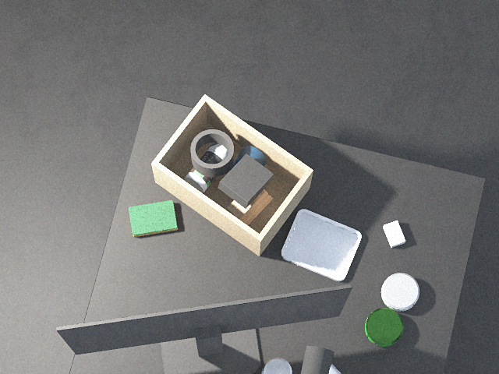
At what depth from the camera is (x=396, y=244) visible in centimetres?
332.0

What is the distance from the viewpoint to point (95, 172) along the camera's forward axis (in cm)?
426.3

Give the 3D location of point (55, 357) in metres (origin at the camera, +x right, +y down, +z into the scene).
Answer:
(-0.554, 0.487, 4.129)

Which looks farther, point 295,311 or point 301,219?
point 301,219

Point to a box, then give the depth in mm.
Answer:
(245, 181), 3212 mm

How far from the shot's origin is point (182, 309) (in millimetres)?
2806

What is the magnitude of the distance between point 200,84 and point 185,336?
1.363 m

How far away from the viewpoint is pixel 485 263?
4.208 metres

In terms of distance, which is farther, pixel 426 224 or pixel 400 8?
pixel 400 8

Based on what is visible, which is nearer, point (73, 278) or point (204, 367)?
point (204, 367)

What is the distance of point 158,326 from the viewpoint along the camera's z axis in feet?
9.586

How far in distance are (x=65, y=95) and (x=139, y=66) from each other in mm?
240

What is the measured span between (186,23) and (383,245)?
1.312 metres

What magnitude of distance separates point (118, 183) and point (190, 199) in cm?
101.7

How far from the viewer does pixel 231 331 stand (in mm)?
3147

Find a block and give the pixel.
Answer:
[394, 234]

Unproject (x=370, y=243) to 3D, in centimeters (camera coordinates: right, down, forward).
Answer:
(28.1, 13.1, 334.4)

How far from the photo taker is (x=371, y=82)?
14.235 feet

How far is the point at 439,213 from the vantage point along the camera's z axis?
3363 millimetres
